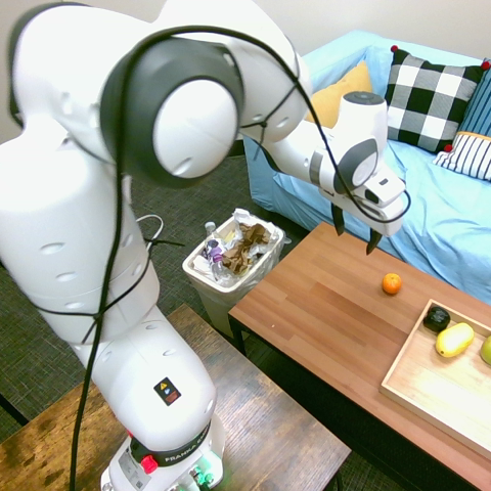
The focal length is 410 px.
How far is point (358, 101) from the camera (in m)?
0.672
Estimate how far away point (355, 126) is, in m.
0.663
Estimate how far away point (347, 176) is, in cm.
65.6
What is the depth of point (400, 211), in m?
0.780
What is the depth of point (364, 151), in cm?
65.8
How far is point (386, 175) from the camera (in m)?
0.769
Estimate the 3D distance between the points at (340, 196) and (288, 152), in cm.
21.1
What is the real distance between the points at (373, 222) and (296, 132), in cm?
25.0
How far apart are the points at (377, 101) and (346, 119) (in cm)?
6.3
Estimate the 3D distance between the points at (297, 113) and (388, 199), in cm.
33.3
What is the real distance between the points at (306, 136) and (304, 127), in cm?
2.5
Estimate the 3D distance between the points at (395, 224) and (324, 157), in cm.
22.4
